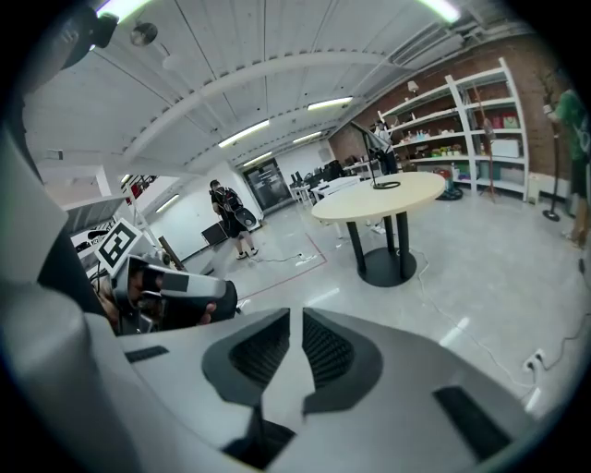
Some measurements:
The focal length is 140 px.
<question>Give me the range from the camera to the spot at pixel 180,151.</question>
<answer>about 2.23 meters</answer>
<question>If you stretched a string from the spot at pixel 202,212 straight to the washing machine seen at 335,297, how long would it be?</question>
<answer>There isn't a washing machine in this view.</answer>
<question>Point to a lamp.</question>
<answer>372,139</answer>
